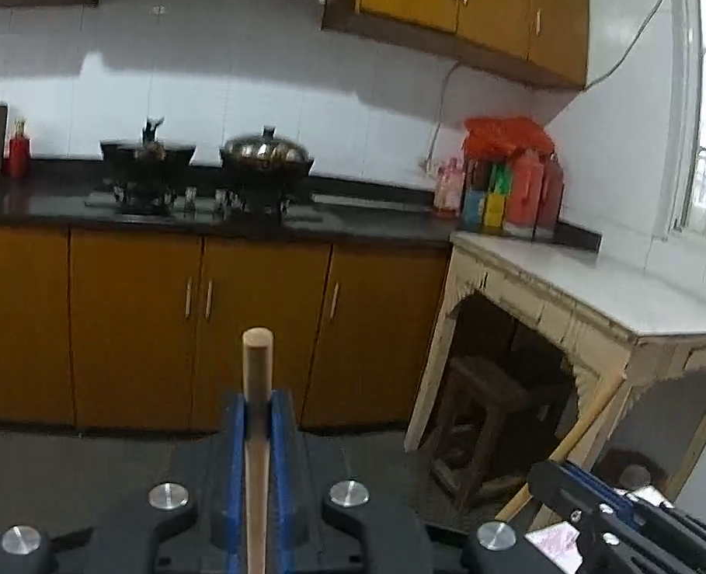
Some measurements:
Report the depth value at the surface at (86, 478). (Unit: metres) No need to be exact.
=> 1.2 metres
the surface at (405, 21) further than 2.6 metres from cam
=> no
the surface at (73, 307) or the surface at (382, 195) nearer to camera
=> the surface at (73, 307)
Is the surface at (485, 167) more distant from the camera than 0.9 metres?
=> yes
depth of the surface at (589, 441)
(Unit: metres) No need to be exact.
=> 0.9 metres
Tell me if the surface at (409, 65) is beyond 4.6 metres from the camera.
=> no
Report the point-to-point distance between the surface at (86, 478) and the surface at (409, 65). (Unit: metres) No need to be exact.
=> 2.0 metres
